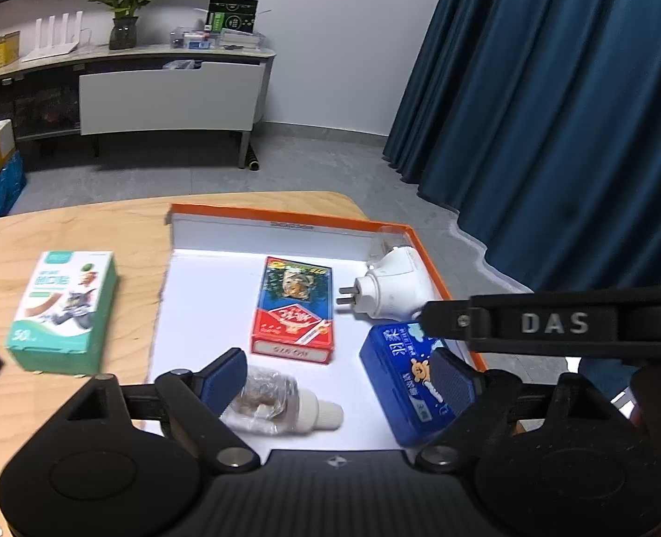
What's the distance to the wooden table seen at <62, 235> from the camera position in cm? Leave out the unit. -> 27.7
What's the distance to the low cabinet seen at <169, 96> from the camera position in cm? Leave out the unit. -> 90.0
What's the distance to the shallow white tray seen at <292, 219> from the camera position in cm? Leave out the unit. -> 30.7
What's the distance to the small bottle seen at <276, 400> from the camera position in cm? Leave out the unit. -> 18.0
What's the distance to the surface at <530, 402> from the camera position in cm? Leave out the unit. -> 8.4
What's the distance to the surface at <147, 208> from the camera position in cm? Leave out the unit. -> 33.8
